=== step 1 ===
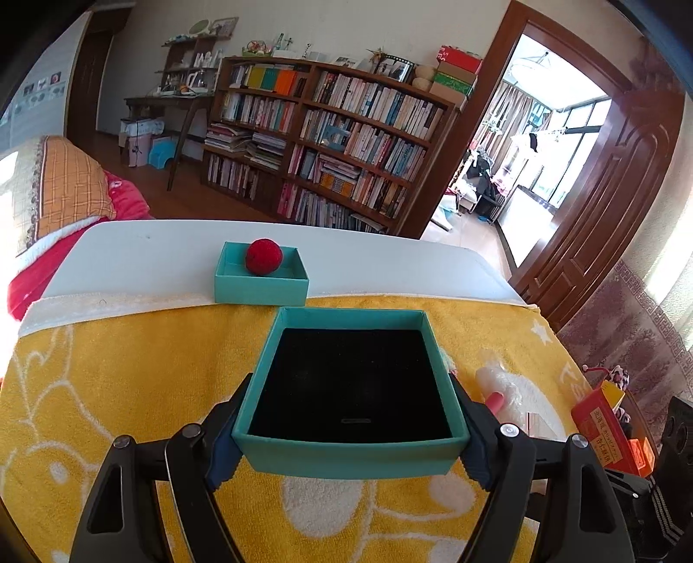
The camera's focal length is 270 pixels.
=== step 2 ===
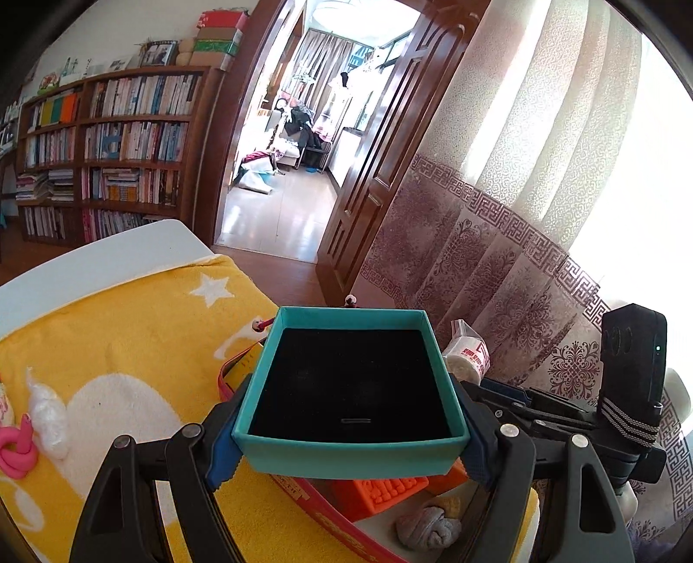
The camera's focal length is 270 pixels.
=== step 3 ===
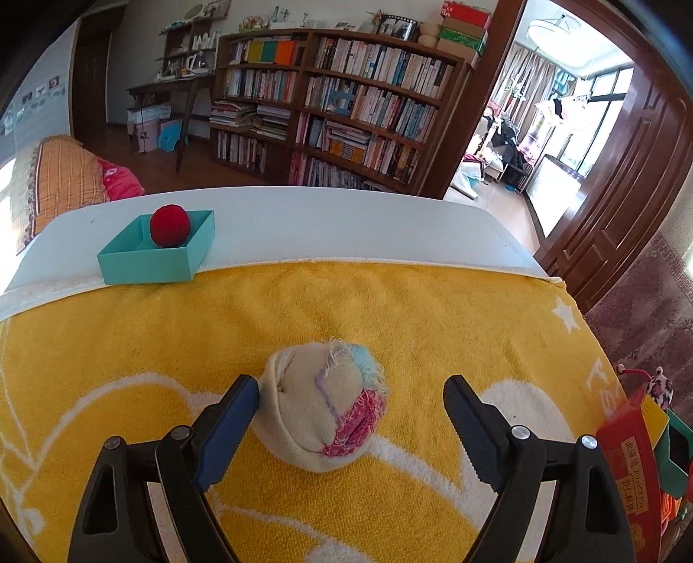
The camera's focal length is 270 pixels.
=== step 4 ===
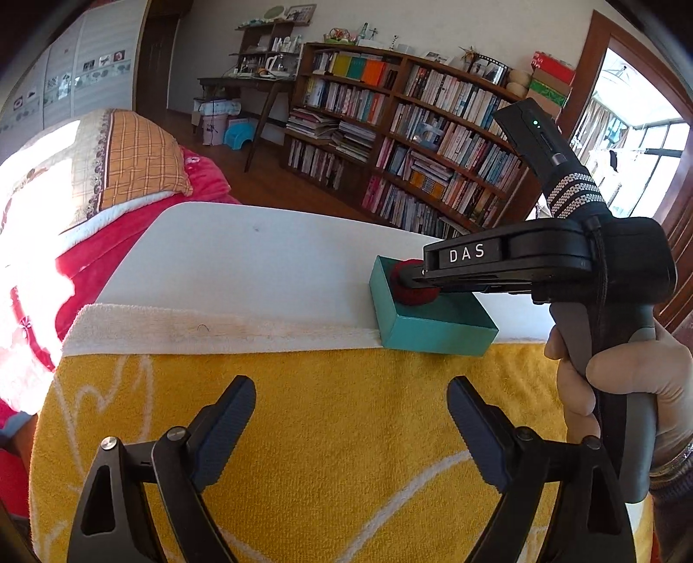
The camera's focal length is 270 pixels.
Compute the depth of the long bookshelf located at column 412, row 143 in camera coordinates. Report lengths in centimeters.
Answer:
Close to 127 cm.
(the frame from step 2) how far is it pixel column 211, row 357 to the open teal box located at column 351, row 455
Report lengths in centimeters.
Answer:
Roughly 22 cm.
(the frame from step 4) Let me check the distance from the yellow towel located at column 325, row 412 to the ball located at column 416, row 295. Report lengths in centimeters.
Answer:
Roughly 10 cm.
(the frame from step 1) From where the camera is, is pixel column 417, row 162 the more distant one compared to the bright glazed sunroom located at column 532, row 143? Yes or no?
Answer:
No.
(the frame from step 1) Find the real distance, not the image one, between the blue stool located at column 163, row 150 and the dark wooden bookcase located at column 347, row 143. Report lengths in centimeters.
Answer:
Close to 193 cm.
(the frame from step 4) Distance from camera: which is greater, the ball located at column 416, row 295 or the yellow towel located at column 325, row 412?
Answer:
That would be the ball.
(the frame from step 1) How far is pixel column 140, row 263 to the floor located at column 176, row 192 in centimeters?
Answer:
Best guess: 193 cm.
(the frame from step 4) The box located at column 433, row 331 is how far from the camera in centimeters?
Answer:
It's about 17 cm away.
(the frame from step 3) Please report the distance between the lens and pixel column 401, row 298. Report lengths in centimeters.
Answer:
Roughly 22 cm.
